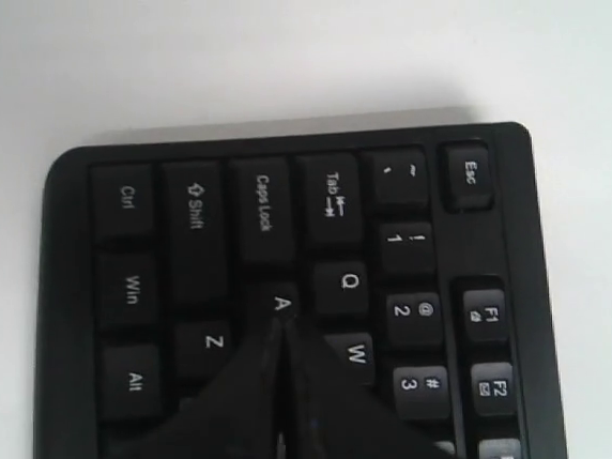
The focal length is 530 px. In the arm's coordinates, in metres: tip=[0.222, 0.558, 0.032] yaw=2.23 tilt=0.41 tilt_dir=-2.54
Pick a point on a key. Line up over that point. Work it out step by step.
Key: pixel (279, 303)
Going straight down, the gripper lands at: (275, 353)
Gap right in the image: about 0.000 m
Gap up in the image: about 0.016 m
Image right, in the arm's axes = (cos(yaw), sin(yaw)) = (cos(2.23), sin(2.23)) = (-0.612, 0.790)
Image up, in the arm's axes = (-sin(yaw), cos(yaw)) = (-0.790, -0.612)
Move = gap right * image right + gap up * image up = 0.000 * (-0.612, 0.790) + 0.016 * (-0.790, -0.612) = (-0.013, -0.010) m
Target = tip + move = (0.222, 0.558) + (-0.013, -0.010) = (0.209, 0.548) m
Length of the move = sqrt((-0.013)^2 + (-0.010)^2) = 0.016 m
Already lined up (within 0.02 m)? 0.016 < 0.02, so yes
